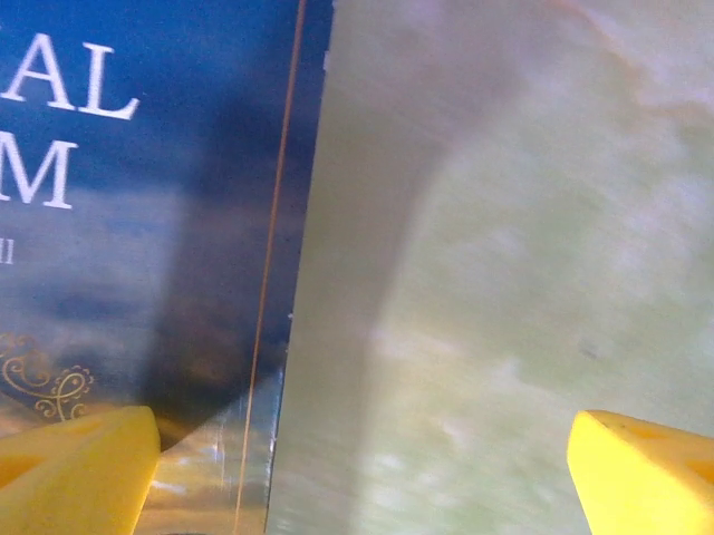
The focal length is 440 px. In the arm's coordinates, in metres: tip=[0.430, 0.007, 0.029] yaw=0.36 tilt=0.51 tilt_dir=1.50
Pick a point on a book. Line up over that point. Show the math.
Book: pixel (145, 223)
Spot straight below the gripper: (348, 382)
Gap right in the image ≈ -0.044 m
Gap up in the image ≈ 0.038 m
Image right, in the arm's axes = (cos(yaw), sin(yaw)) = (cos(0.36), sin(0.36)) = (0.936, 0.352)
Image up, in the arm's axes = (-sin(yaw), cos(yaw)) = (-0.352, 0.936)
Move = gap right × image right + gap up × image up = -0.044 × (0.936, 0.352) + 0.038 × (-0.352, 0.936) = (-0.055, 0.020) m
Target = tip + move = (0.430, 0.007) + (-0.055, 0.020) = (0.375, 0.027) m
Length of the move = √((-0.055)² + 0.020²) = 0.059 m
Lined up already (within 0.02 m)? 0.059 ≥ 0.02, so no
